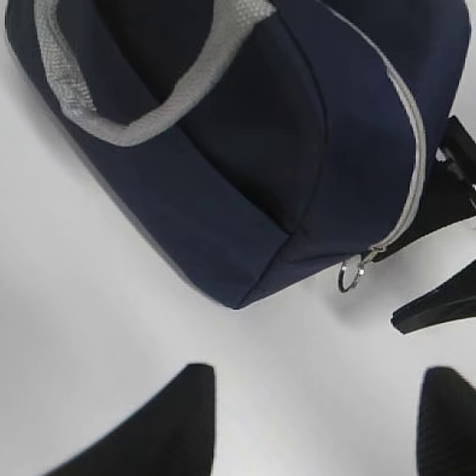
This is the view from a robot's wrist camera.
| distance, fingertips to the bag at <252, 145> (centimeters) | 16 |
